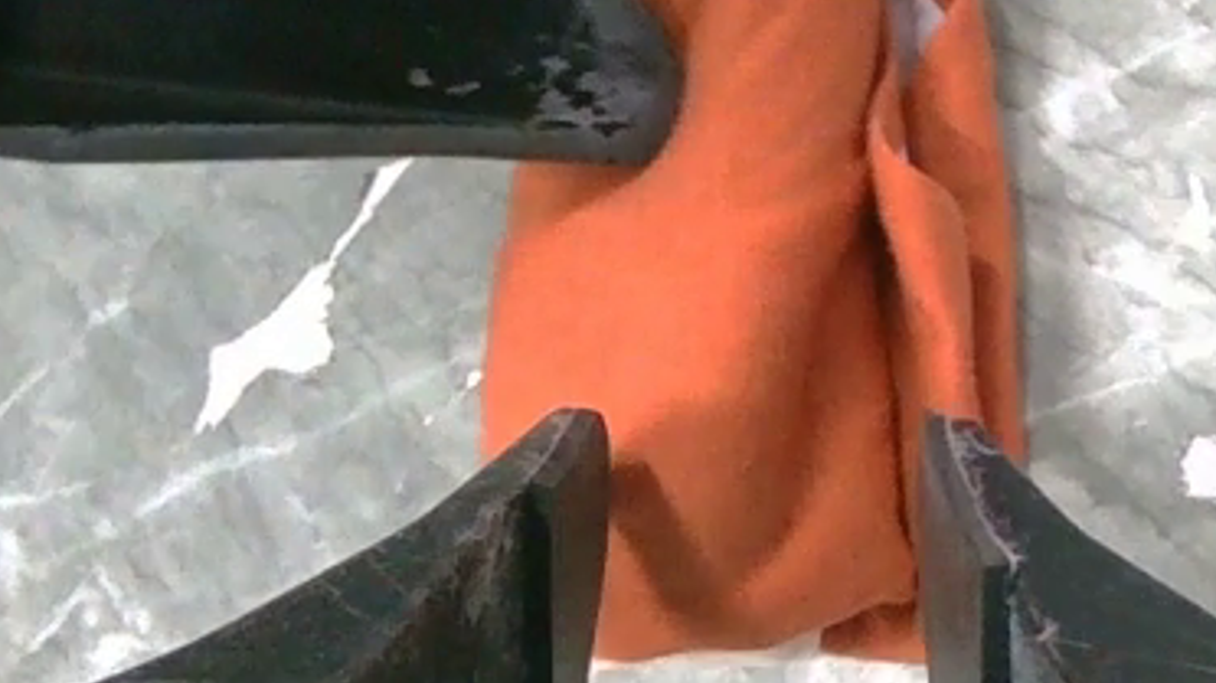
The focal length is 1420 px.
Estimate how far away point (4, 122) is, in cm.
13.0
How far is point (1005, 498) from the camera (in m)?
0.12
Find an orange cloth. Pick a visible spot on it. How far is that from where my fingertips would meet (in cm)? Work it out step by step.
Where the fingertips would meet: pixel (765, 450), depth ≈ 14.9 cm
Orange cloth: pixel (760, 285), depth ≈ 15.5 cm
Ahead = object depth − fingertip depth = 15.5 − 14.9 = 0.6 cm
Right of the fingertips ≈ -0.1 cm
Down from the fingertips ≈ -1.7 cm
Total distance = √(ahead² + right² + down²) = √(0.6² + (-0.1)² + (-1.7)²) = 1.8 cm
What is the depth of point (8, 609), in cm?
25.8
